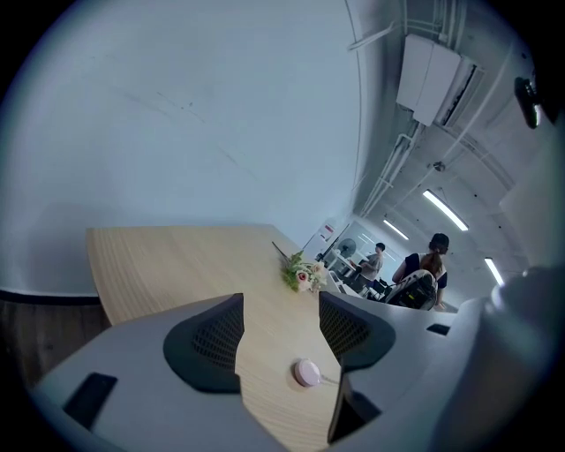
Question: Which is nearer to us in this shot, the spot at pixel <331, 215> or the spot at pixel <297, 239>?
Answer: The spot at pixel <297, 239>.

Question: Which is nearer to us in this shot, the spot at pixel <250, 266> or the spot at pixel <316, 225>?
Answer: The spot at pixel <250, 266>.

Question: Which is nearer to us in this shot, the spot at pixel <378, 120> or the spot at pixel <338, 259>?
Answer: The spot at pixel <378, 120>.

Question: What is the distance between the camera and the spot at pixel <235, 239>? Answer in metres.
Answer: 0.45 metres.

Question: What's the distance between the spot at pixel <297, 239> and the spot at pixel <378, 120>? Answer in metres.
Answer: 2.27 metres.

